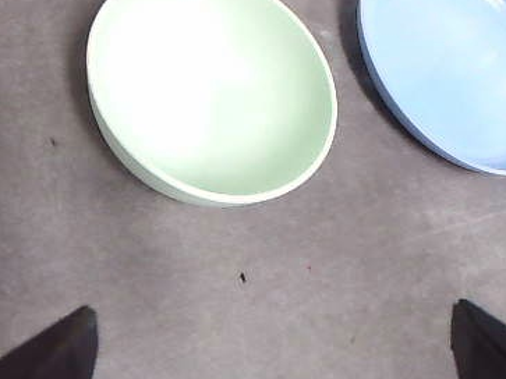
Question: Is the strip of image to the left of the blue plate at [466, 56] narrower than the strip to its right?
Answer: no

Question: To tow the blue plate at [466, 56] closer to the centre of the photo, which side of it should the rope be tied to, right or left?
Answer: left

